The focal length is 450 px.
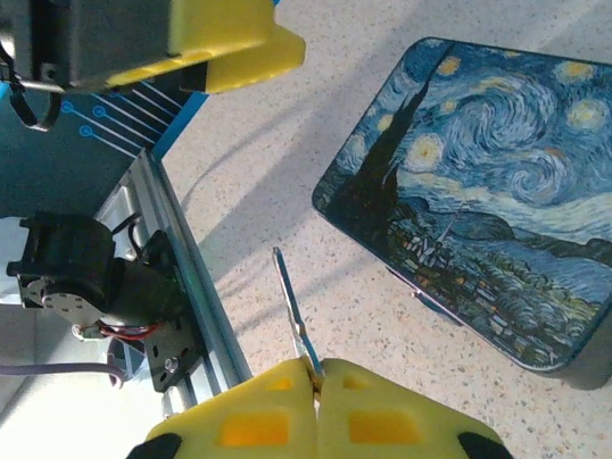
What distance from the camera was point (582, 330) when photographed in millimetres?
160

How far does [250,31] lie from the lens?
15.3 cm

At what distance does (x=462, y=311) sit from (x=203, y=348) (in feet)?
0.959

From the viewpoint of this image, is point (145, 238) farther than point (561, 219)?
Yes

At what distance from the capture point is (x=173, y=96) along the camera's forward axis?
0.694 m

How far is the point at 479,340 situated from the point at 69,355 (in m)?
0.570

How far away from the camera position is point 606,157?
175 mm

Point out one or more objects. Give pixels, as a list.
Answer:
- key (292,300)

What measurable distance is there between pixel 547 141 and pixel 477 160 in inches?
1.25

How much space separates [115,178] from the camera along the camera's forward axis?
0.729 metres

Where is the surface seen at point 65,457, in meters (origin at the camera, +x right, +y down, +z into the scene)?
(-0.279, 0.265, 0.521)

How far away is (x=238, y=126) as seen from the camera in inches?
21.30

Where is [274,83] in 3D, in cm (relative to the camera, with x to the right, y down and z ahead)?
(-3.7, -17.3, 52.1)

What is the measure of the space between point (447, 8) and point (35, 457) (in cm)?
69.6

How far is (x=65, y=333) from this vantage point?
654mm

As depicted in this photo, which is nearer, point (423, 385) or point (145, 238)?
point (423, 385)

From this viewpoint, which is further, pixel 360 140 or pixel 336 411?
pixel 360 140

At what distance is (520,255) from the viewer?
184mm
